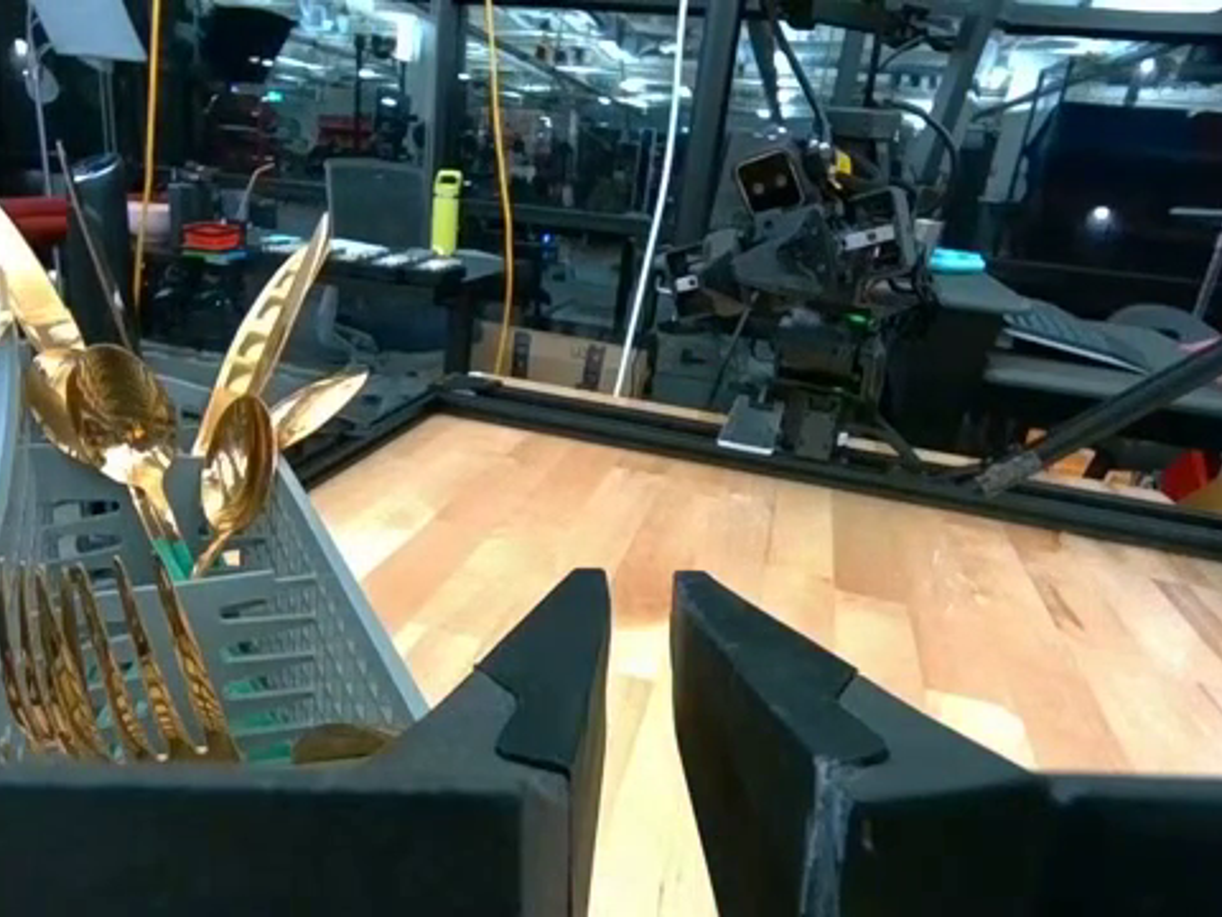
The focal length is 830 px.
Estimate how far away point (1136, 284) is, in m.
2.800
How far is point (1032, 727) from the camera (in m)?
0.430
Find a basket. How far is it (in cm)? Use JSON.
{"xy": [306, 663], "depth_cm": 27.0}
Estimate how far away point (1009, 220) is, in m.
2.999
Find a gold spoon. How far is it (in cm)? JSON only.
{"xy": [243, 457], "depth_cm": 32.4}
